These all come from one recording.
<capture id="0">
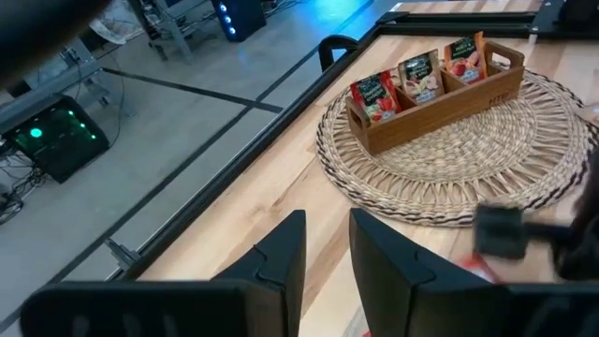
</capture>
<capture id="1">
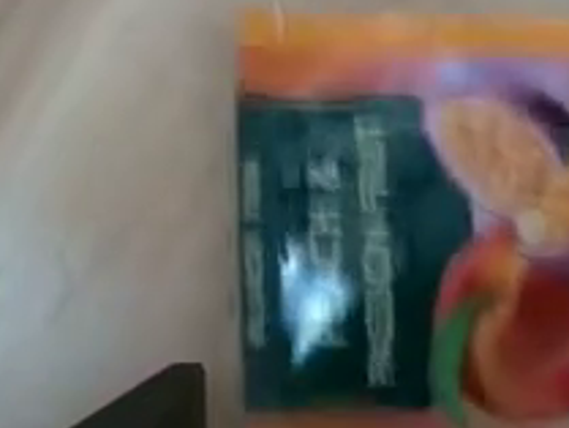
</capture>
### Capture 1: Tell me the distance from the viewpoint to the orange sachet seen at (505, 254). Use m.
Approximately 0.12 m.

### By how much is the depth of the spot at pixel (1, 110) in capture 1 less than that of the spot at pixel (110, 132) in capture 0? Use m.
2.51 m.

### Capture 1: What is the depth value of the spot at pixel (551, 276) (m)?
Approximately 0.12 m.

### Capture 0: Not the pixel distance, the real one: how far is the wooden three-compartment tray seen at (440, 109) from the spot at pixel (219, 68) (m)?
Approximately 2.88 m.

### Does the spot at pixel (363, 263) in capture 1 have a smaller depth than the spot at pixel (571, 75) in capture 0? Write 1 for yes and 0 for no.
1

